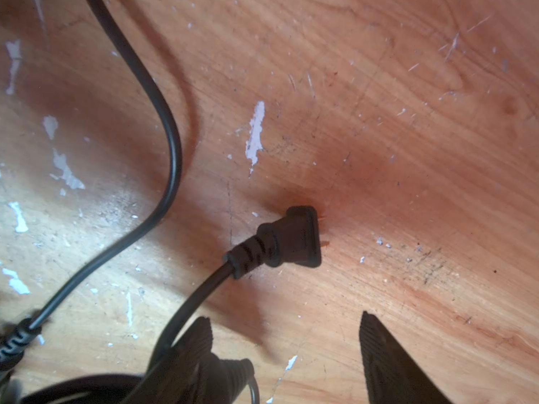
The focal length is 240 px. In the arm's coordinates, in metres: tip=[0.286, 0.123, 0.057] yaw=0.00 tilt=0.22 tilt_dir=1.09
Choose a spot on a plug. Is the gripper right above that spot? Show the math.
Plug: pixel (285, 241)
Where the gripper would land: (280, 263)
Error right in the picture: about 0.002 m
Error up in the picture: about 0.023 m
Picture right, in the arm's axes = (cos(yaw), sin(yaw)) = (cos(0.00), sin(0.00)) = (1.000, 0.000)
Picture up, in the arm's axes = (-sin(yaw), cos(yaw)) = (0.000, 1.000)
Move = error right * picture right + error up * picture up = 0.002 * (1.000, 0.000) + 0.023 * (0.000, 1.000) = (0.002, 0.023) m
Goal = tip + move = (0.286, 0.123) + (0.002, 0.023) = (0.288, 0.146) m
Length of the move = sqrt(0.002^2 + 0.023^2) = 0.023 m
Lined up (within 0.02 m)? 0.023 >= 0.02, so no
